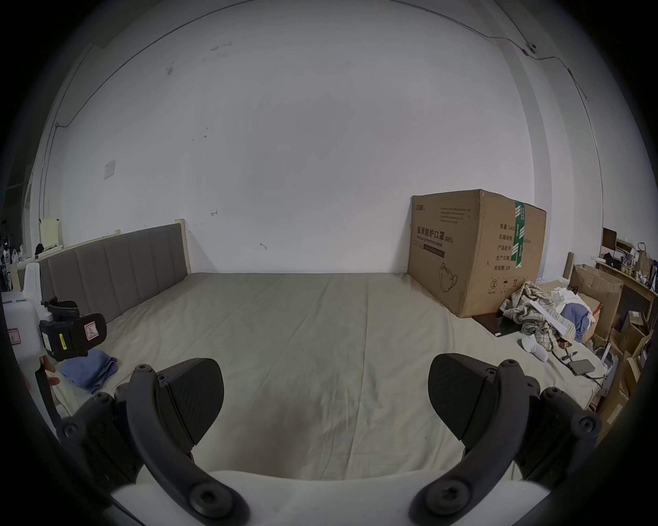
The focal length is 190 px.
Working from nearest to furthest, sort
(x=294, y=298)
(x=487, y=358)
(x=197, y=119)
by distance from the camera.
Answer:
(x=487, y=358), (x=294, y=298), (x=197, y=119)

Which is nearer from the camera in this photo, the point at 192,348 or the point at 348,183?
the point at 192,348

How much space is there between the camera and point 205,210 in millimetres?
1091

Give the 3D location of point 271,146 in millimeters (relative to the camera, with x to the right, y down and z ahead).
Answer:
(-342, -699, 998)

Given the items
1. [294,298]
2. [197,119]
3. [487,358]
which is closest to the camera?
[487,358]

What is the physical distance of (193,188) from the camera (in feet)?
3.429

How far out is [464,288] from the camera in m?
0.634

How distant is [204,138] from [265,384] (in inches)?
56.50

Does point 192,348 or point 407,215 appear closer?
point 192,348

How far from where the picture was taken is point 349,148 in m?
1.010

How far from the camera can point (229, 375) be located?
387 mm

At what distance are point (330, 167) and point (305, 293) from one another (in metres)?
0.721

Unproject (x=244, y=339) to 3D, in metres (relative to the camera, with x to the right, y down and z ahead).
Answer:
(-0.262, 0.235, 0.536)

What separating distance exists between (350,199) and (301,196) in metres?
0.289

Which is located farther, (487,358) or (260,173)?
(260,173)

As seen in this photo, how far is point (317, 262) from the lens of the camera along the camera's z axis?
3.927ft

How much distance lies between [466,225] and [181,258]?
1.585 m

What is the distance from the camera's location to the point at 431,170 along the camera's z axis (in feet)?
3.390

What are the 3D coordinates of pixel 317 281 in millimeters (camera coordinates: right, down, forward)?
(-63, 97, 1037)

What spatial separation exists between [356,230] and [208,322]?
0.913 metres

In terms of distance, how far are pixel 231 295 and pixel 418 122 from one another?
4.839 ft

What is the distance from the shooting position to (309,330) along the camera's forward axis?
0.603m

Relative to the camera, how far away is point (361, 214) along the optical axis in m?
1.123
